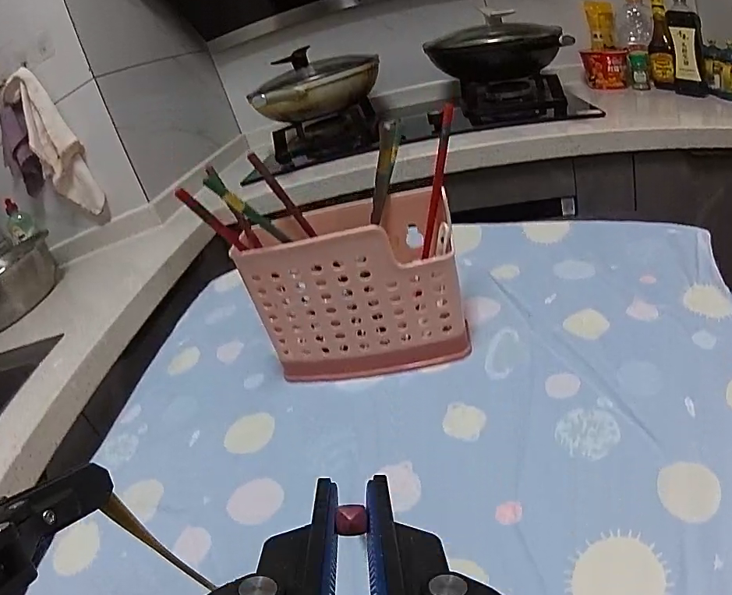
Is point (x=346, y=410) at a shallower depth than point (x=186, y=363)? yes
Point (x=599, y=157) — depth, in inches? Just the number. 30.7
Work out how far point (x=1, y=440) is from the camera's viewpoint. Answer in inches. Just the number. 16.7
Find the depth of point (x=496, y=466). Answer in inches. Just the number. 12.7
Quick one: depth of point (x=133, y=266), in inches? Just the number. 30.6
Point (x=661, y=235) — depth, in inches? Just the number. 20.5
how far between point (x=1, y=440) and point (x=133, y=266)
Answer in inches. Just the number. 16.2
